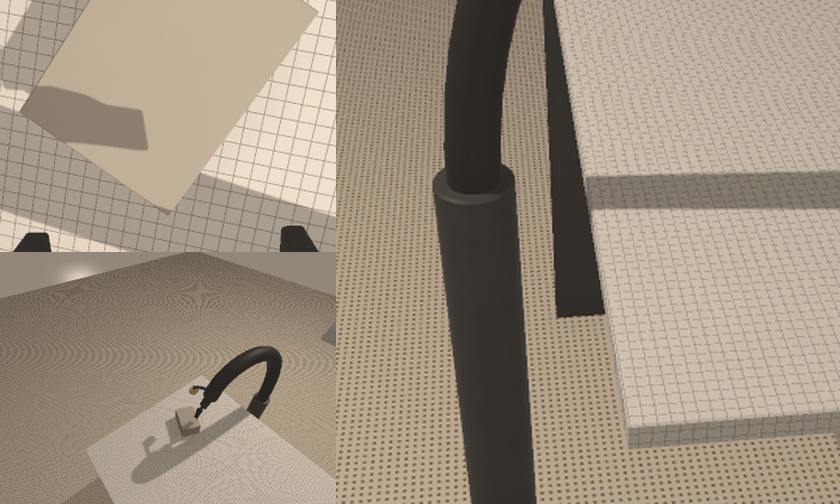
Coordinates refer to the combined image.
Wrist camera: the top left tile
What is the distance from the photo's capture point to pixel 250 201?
254 millimetres

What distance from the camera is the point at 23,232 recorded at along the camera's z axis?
282mm

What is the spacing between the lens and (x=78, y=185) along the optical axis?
0.883 ft

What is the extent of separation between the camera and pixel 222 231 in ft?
0.856

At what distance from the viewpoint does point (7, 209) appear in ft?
0.920

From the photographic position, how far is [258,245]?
0.259 metres

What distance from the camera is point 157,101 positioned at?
17.3cm

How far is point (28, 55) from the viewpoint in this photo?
25.6 cm
